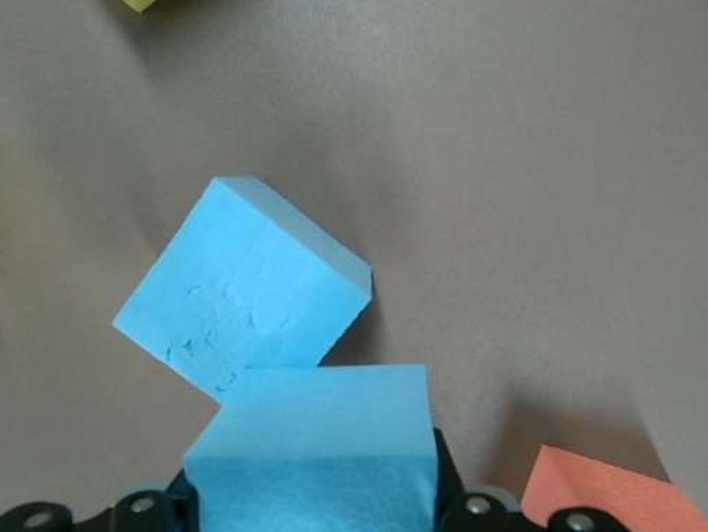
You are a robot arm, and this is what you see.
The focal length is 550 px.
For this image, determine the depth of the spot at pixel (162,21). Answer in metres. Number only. 0.222
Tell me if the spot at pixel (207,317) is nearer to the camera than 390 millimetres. yes
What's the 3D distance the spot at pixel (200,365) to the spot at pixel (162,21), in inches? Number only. 5.6
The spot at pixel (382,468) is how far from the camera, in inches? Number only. 4.6
